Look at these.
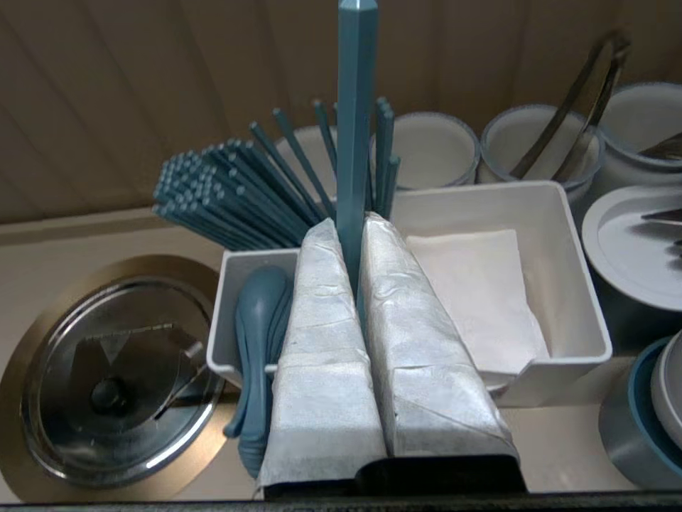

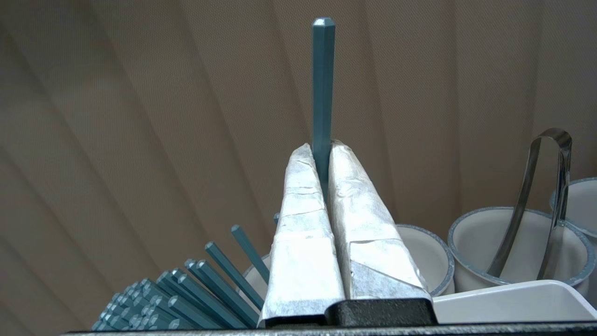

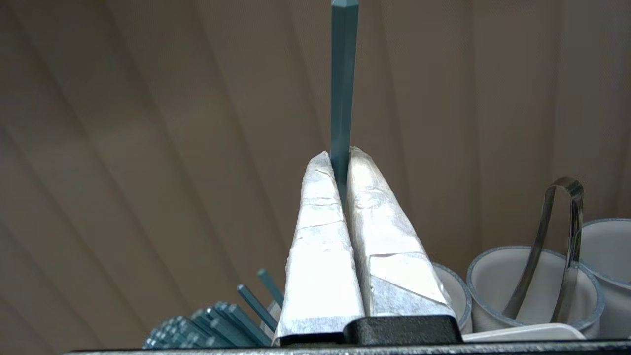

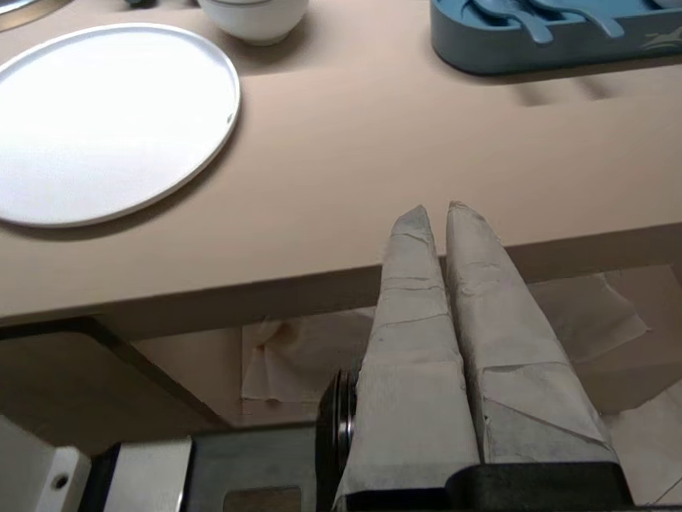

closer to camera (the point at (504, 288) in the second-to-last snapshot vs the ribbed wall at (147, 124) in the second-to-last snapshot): The ribbed wall at (147, 124) in the second-to-last snapshot.
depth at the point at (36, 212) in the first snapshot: 0.61 metres.
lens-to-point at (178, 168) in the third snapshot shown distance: 0.33 metres.
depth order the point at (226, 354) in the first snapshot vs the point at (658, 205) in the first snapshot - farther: The point at (658, 205) in the first snapshot.
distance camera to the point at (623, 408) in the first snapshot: 0.38 metres.
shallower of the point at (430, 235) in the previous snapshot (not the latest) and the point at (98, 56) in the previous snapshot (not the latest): The point at (98, 56) in the previous snapshot (not the latest).
